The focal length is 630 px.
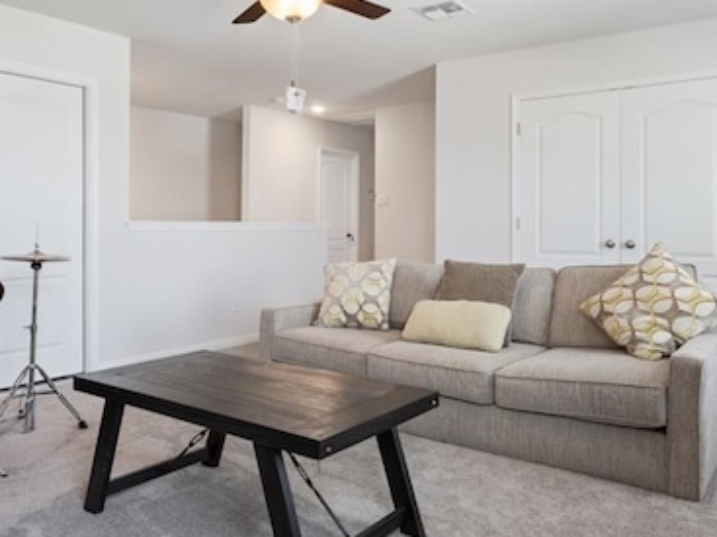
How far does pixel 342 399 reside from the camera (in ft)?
6.96

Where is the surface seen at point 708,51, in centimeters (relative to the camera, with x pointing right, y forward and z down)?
(231, 401, -144)

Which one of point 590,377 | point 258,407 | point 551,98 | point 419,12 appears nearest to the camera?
point 258,407

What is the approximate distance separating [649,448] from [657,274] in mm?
848

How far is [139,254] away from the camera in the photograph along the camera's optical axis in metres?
4.80

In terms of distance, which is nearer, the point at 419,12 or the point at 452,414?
the point at 452,414

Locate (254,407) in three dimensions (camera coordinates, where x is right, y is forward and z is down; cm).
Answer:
(-32, 203, 43)

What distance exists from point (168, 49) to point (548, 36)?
113 inches

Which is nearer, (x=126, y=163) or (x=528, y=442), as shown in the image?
(x=528, y=442)

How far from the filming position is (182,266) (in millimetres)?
5089

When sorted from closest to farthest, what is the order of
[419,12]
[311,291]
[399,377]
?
[399,377]
[419,12]
[311,291]

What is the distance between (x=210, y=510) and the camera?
2.37m

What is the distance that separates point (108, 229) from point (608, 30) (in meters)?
3.79

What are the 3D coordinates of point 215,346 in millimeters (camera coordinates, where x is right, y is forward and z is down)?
(-1170, 5335, 634)

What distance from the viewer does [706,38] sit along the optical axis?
4008mm

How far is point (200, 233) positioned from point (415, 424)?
283 cm

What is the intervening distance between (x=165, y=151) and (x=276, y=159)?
57.2 inches

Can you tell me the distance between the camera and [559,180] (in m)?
4.67

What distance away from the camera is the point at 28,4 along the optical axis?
3.91m

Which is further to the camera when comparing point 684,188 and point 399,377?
point 684,188

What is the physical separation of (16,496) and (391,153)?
515 centimetres

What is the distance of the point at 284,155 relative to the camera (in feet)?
24.2

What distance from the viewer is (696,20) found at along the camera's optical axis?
13.1ft
